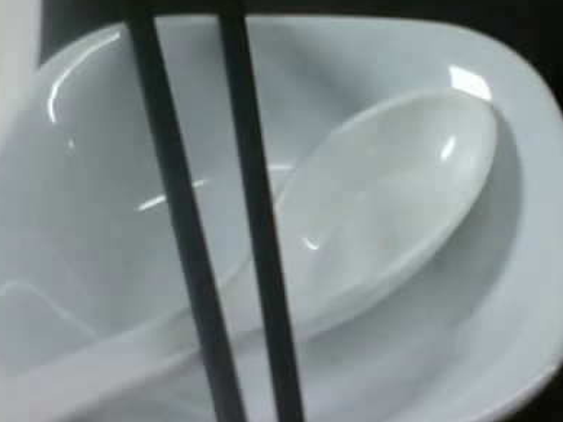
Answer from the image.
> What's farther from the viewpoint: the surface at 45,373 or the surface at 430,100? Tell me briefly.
The surface at 430,100 lies farther out.
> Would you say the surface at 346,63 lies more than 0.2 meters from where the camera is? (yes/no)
yes
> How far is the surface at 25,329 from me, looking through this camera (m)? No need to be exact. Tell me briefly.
Maybe 0.26 meters.
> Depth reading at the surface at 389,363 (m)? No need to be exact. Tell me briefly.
Estimated at 0.26 meters.
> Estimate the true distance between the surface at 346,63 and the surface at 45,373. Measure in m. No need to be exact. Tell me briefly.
My estimate is 0.11 meters.
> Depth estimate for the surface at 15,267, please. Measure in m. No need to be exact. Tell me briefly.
It's about 0.28 meters away.
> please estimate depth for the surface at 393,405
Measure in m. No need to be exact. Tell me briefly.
Roughly 0.25 meters from the viewpoint.
